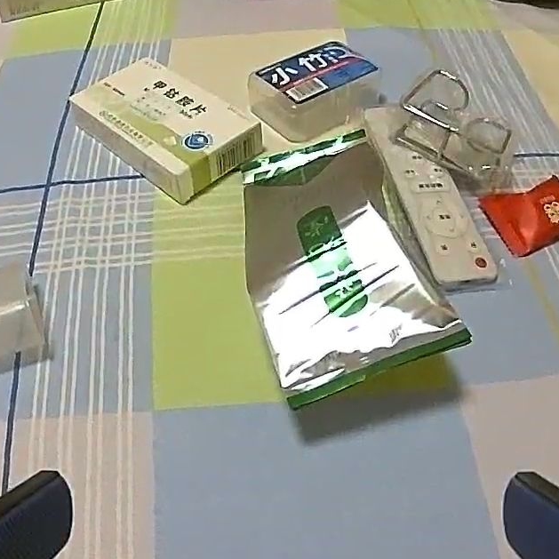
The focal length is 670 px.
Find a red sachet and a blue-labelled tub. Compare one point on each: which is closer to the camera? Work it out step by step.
Red sachet: at (538, 212), depth ≈ 37.7 cm
Blue-labelled tub: at (316, 87), depth ≈ 42.2 cm
Depths: 37.7 < 42.2
Answer: red sachet
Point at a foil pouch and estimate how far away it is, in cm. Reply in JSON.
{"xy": [347, 275], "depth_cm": 29.1}
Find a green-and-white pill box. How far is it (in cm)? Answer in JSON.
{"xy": [170, 128], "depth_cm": 40.3}
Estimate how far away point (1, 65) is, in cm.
49.2
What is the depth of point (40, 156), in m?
0.423
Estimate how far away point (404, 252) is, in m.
0.292
